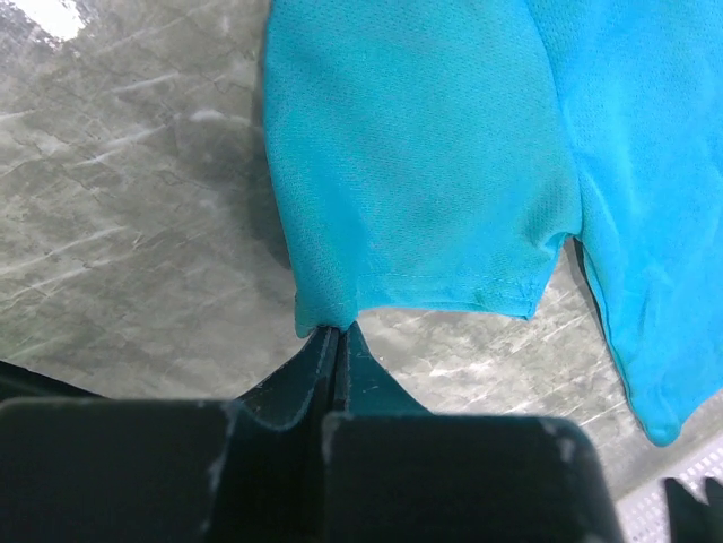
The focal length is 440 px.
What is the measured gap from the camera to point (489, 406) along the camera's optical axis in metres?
0.287

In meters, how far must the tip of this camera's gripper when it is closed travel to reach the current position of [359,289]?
0.031

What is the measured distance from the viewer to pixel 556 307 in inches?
9.59

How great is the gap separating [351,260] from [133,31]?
9.3 cm

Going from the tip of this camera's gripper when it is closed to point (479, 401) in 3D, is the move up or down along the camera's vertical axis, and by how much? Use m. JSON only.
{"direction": "down", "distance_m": 0.062}

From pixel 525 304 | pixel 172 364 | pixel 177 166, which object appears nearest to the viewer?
pixel 177 166

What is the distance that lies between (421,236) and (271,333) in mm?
72

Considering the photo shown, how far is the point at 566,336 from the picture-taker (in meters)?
0.267

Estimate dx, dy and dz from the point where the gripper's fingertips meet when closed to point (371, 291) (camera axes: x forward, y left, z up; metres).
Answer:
(0.031, -0.010, 0.011)

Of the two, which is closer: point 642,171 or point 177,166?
point 177,166

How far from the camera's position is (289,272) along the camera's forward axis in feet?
0.541

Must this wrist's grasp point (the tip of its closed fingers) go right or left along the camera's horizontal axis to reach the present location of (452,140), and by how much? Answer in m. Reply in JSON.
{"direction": "right", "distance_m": 0.038}

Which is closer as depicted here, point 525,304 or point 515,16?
point 515,16

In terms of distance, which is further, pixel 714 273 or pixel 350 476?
pixel 714 273

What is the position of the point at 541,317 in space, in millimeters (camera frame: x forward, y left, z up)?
(244, -101, -24)

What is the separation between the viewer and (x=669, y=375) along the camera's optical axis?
351 millimetres

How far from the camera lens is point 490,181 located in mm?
165

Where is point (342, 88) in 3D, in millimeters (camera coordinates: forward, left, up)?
(129, 5, 54)

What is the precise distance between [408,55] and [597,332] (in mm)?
225

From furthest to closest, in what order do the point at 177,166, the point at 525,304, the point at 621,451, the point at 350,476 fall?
the point at 621,451, the point at 525,304, the point at 177,166, the point at 350,476

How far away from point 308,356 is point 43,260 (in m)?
0.089

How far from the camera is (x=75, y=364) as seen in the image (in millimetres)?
156

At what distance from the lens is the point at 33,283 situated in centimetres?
13.3

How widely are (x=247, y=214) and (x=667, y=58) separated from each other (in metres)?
0.163

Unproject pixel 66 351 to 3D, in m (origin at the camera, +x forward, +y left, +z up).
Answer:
(0.152, 0.102, -0.027)

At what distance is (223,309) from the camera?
16.4 centimetres
